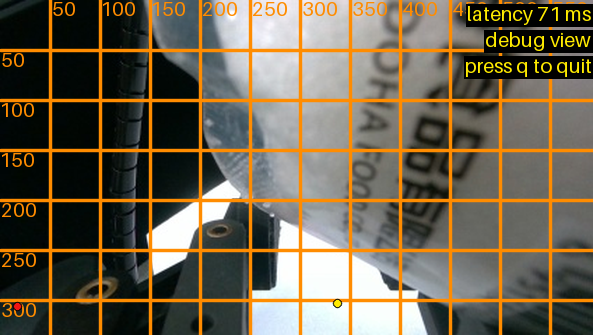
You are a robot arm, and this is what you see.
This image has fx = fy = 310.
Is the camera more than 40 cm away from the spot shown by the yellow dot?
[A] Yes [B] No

[B]

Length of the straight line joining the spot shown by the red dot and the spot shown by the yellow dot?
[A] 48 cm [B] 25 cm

[B]

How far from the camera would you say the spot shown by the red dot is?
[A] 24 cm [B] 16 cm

[A]

